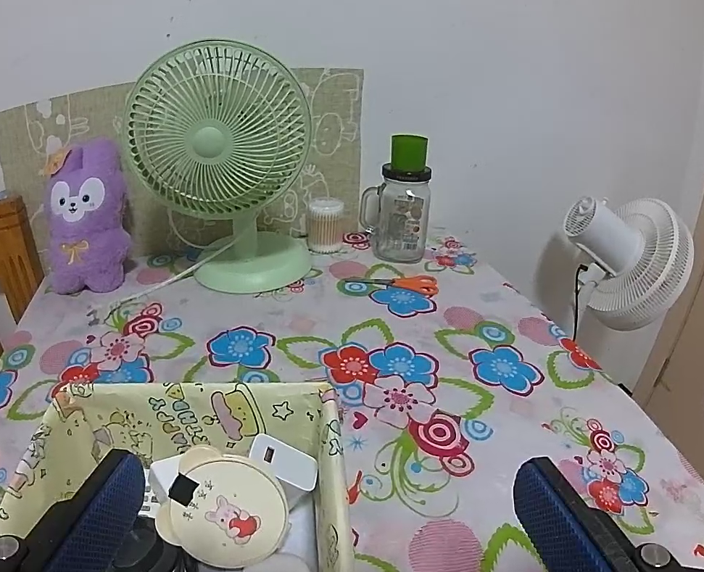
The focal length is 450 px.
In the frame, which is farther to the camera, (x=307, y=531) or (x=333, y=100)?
(x=333, y=100)

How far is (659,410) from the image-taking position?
3.974ft

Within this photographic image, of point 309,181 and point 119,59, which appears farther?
point 309,181

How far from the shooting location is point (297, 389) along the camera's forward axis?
0.931 ft

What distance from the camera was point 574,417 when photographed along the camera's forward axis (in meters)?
0.393

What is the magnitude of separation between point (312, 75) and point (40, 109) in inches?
16.90

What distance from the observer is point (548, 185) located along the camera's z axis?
2.845ft

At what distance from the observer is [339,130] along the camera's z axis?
699 mm

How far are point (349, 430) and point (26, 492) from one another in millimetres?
267

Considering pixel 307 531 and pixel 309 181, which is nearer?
pixel 307 531

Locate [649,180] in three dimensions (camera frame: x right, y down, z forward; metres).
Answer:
(0.770, -0.288, 0.946)

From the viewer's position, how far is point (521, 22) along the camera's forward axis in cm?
68.1

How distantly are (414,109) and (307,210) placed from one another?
257mm

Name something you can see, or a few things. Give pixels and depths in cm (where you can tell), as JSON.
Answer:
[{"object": "purple plush bunny", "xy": [84, 215], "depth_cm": 53.6}, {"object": "green desk fan", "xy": [220, 146], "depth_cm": 44.5}, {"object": "glass mason jar", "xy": [402, 215]}, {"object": "white pedestal fan", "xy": [637, 262], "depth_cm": 75.1}, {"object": "floral tablecloth", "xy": [467, 400], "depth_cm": 41.4}, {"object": "white charger block", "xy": [282, 462], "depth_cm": 26.1}]

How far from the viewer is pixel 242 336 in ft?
1.614

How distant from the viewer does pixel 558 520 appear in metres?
0.080

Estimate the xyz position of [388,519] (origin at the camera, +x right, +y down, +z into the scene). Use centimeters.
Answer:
(2.9, 17.1, 29.5)

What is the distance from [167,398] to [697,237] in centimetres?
140.7
